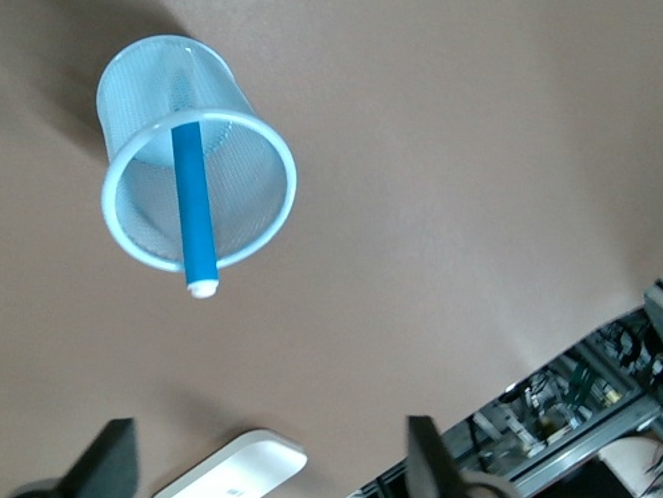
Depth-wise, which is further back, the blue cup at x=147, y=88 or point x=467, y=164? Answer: Point x=467, y=164
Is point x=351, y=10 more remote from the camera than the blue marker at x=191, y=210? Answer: Yep
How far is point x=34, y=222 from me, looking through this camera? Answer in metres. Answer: 0.307 metres
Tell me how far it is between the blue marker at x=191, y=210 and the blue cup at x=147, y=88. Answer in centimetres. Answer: 6.0 centimetres
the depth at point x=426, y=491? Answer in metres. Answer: 0.127 metres
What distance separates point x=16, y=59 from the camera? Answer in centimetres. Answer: 24.8 centimetres
